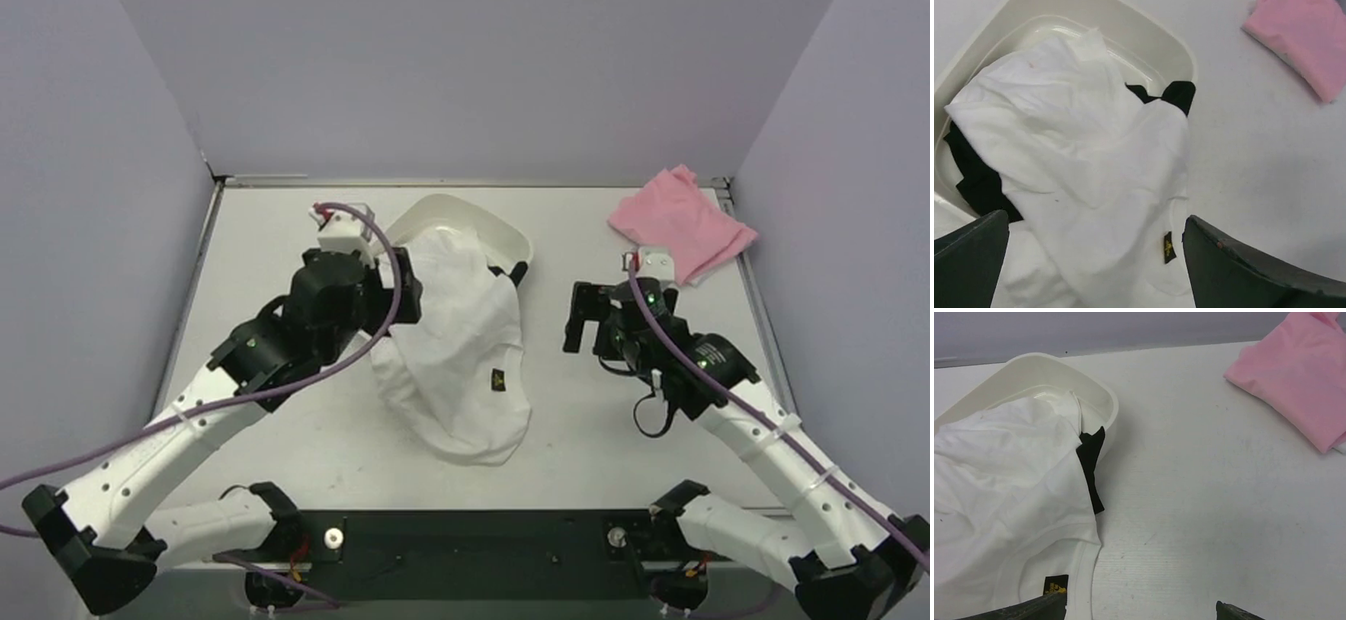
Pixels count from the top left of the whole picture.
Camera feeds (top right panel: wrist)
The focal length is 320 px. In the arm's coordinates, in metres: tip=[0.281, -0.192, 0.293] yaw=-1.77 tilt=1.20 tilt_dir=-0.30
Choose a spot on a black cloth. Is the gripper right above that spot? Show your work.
Black cloth: at (976, 180)
Spot straight below the gripper: (1055, 254)
Gap right in the image: about -0.094 m
Gap up in the image: about 0.089 m
Image right, in the arm's axes = (cos(yaw), sin(yaw)) = (cos(-1.77), sin(-1.77)) = (-0.198, -0.980)
Image up, in the arm's axes = (-sin(yaw), cos(yaw)) = (0.980, -0.198)
Move = gap right * image right + gap up * image up = -0.094 * (-0.198, -0.980) + 0.089 * (0.980, -0.198) = (0.106, 0.074) m
Target = tip + move = (0.281, -0.192) + (0.106, 0.074) = (0.387, -0.118) m
Distance to move = sqrt(0.106^2 + 0.074^2) = 0.129 m
Lined up (within 0.02 m)? 0.129 >= 0.02, so no
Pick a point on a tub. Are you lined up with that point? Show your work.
Tub: at (1131, 25)
Spot straight below the gripper: (1055, 254)
Gap right in the image: about 0.098 m
Gap up in the image: about 0.342 m
Image right, in the arm's axes = (cos(yaw), sin(yaw)) = (cos(-1.77), sin(-1.77)) = (-0.198, -0.980)
Image up, in the arm's axes = (-sin(yaw), cos(yaw)) = (0.980, -0.198)
Move = gap right * image right + gap up * image up = 0.098 * (-0.198, -0.980) + 0.342 * (0.980, -0.198) = (0.316, -0.164) m
Target = tip + move = (0.281, -0.192) + (0.316, -0.164) = (0.597, -0.356) m
Distance to move = sqrt(0.316^2 + (-0.164)^2) = 0.356 m
Lined up (within 0.02 m)? 0.356 >= 0.02, so no
